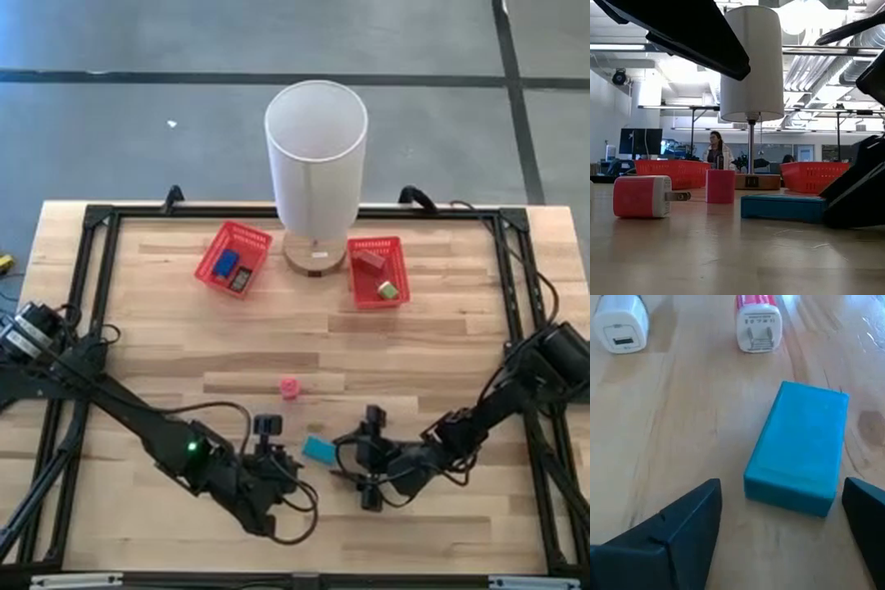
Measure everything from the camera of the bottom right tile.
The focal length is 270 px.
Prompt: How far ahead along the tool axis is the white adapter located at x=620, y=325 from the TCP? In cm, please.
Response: 7.8 cm

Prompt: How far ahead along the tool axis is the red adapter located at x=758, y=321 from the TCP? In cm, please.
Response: 8.1 cm

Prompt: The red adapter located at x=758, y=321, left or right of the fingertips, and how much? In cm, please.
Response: 1.4 cm left

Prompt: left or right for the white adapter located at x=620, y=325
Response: Left

